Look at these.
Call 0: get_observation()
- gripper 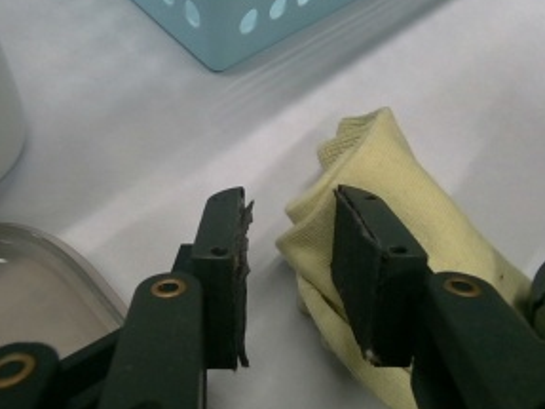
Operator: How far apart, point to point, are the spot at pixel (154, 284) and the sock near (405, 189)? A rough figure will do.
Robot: About 6cm.
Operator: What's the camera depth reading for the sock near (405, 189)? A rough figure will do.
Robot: About 10cm.
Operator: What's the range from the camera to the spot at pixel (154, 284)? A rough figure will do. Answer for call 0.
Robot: About 7cm.
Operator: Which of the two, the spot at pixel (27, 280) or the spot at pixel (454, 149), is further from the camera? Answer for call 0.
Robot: The spot at pixel (454, 149).
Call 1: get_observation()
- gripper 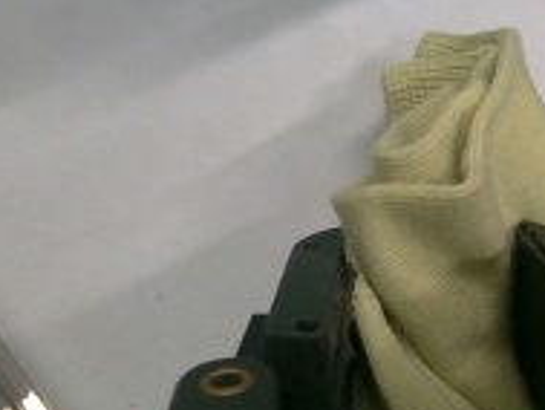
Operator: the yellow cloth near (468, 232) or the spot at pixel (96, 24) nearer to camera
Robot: The yellow cloth near (468, 232).
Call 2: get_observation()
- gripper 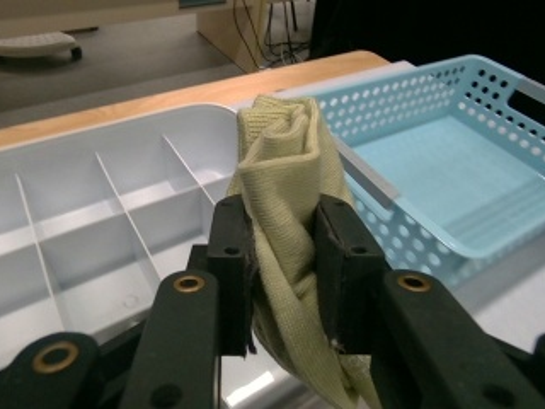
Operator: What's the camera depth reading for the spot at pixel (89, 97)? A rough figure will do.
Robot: About 147cm.
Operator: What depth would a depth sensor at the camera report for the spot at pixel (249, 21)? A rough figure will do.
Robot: About 159cm.
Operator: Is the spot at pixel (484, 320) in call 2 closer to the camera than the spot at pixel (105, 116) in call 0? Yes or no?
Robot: No.
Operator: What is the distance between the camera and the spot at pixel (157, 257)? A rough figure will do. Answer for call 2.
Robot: About 30cm.
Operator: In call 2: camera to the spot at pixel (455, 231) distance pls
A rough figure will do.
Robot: About 37cm.
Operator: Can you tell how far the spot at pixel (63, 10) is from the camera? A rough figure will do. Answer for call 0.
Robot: About 16cm.
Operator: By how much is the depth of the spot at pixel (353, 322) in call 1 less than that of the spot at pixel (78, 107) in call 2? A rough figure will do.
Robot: 133cm.
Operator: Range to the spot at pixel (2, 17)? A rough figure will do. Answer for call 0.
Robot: About 16cm.
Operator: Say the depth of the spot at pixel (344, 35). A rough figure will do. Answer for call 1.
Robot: About 14cm.
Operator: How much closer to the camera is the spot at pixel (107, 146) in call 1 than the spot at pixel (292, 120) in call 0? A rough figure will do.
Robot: 4cm.
